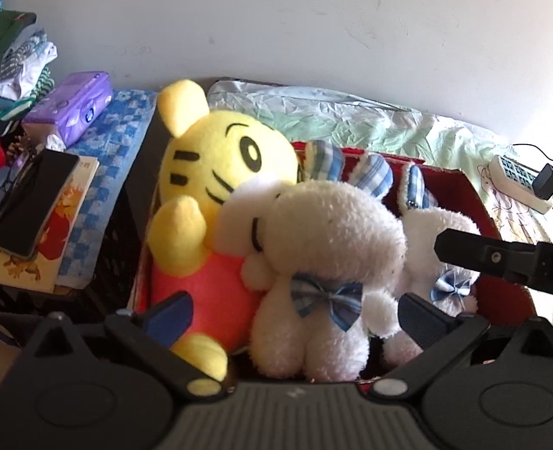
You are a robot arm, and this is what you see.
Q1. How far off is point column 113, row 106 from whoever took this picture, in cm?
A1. 50.0 centimeters

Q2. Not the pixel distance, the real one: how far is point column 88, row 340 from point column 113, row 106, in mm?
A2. 545 millimeters

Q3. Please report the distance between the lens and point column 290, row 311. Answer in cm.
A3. 17.1 centimeters

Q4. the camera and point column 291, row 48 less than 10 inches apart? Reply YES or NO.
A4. NO

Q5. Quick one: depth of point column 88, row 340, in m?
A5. 0.080 meters

